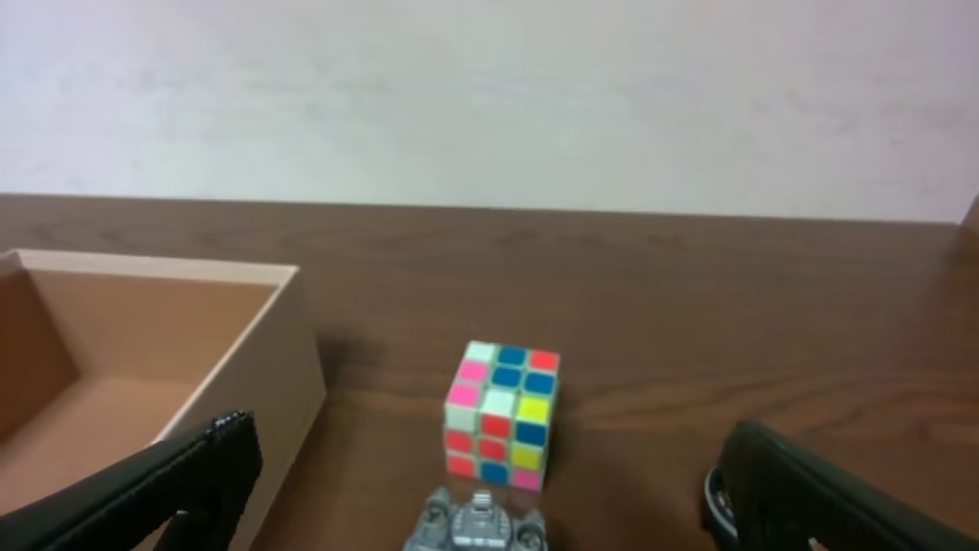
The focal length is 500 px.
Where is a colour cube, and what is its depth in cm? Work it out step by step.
Location: (500, 398)
Opposite edges: (488, 481), (509, 347)
Apparent size = sqrt((509 - 488)^2 + (481 - 347)^2) = 136 px
Physical size ≈ 7.7 cm
Distance = focal length * physical size / apparent size = 500 * 7.7 / 136 = 28.3 cm
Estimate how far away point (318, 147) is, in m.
0.58
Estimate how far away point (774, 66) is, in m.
0.52
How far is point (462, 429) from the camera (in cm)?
26.6
